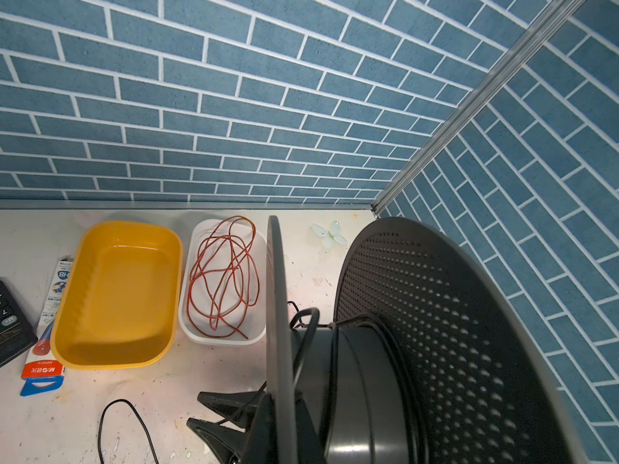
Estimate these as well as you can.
Find the depth of the point at <28, 397>. Answer in a sentence. In this image, the depth of the point at <28, 397> is roughly 312 millimeters.
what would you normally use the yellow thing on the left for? it's an open tub, normally used for holding or carrying small items.
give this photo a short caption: gripper above two tubs in a blue-tiled corner
Using depth, how far is the small packet seen at <47, 362> from the white tub seen at <185, 321>? Answer in a sentence. The small packet seen at <47, 362> and the white tub seen at <185, 321> sit about 200 millimeters from each other.
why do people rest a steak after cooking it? resting lets the juices settle so less runs out when you cut it.
How far from the camera would you say the white tub seen at <185, 321> is? Answer in a sentence. The white tub seen at <185, 321> has a depth from the camera of 433 millimeters.
Give the 3D distance separating the yellow tub seen at <120, 297> and the point at <25, 250>. Answer in a sentence. The yellow tub seen at <120, 297> and the point at <25, 250> are 181 millimeters apart.
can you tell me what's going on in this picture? a robot gripper or hand-held tool hangs over a pale worktop with a couple of plastic containers, a tangled cord and a few other small items, next to blue brick-patterned walls.
